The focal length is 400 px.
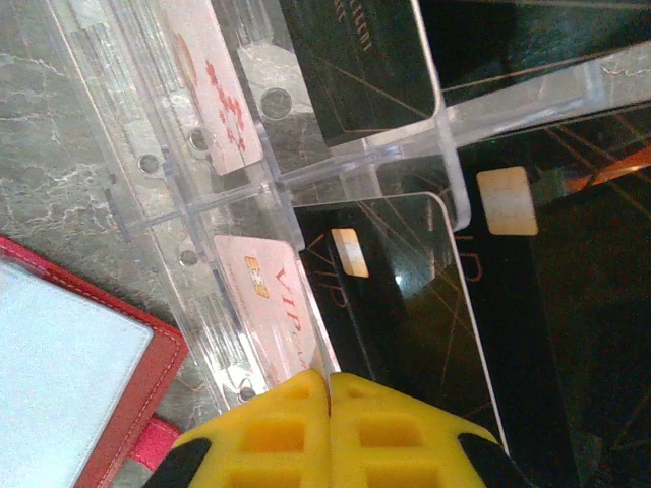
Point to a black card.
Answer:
[406,304]

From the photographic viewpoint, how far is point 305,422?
69 millimetres

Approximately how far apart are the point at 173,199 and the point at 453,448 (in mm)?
118

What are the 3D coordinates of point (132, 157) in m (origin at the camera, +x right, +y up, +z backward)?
(-0.070, 0.030, -0.141)

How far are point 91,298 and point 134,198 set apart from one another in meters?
0.042

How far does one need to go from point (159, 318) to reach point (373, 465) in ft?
0.396

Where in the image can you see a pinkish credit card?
[270, 294]

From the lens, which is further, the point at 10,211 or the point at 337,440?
the point at 10,211

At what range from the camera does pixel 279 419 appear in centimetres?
7.1

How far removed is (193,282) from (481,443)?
114mm

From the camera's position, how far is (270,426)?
2.82 inches

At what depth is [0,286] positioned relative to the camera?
0.471 ft

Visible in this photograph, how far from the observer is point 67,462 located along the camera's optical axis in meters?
0.161

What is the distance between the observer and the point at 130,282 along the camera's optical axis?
0.151 meters

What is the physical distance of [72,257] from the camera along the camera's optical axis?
0.147 m

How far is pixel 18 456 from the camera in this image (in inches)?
6.19

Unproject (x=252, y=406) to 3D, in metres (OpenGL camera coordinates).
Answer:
(-0.015, -0.031, -0.075)

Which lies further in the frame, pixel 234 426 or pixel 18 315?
pixel 18 315

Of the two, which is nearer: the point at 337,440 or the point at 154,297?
the point at 337,440
